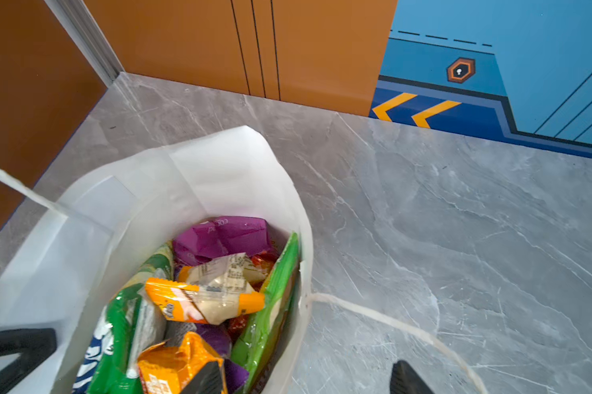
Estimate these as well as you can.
[request] Looking at this shot, is the large green packet at pixel (x=254, y=352) on the right side of the fingertips? (Y/N)
[reply] N
[request] Horizontally in the frame, is the pale orange-edged packet at pixel (x=187, y=303) to the right or left of the hand?
[reply] Left
